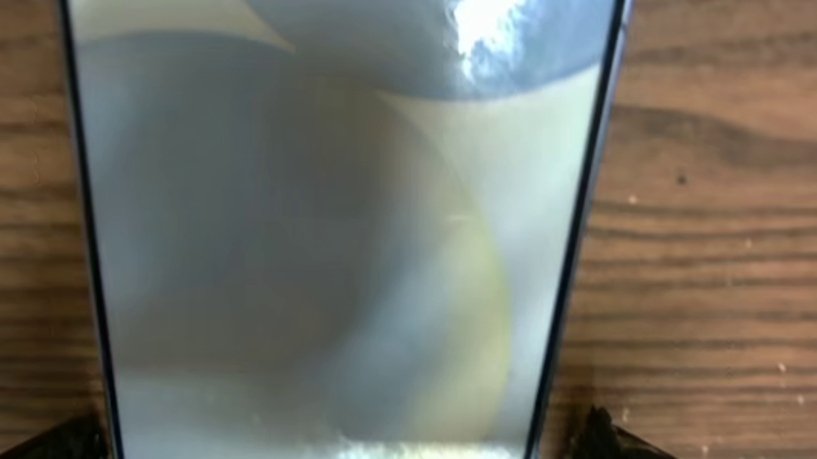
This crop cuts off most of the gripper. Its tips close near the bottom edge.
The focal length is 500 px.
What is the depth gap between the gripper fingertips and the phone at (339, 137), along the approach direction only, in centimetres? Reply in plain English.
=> For the fingertips to be even with the phone, the arm must advance 0.8 centimeters.
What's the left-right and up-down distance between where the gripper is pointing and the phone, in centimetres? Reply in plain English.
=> The gripper is lined up with the phone once it moves 0.0 centimeters to the left and 5.6 centimeters up.
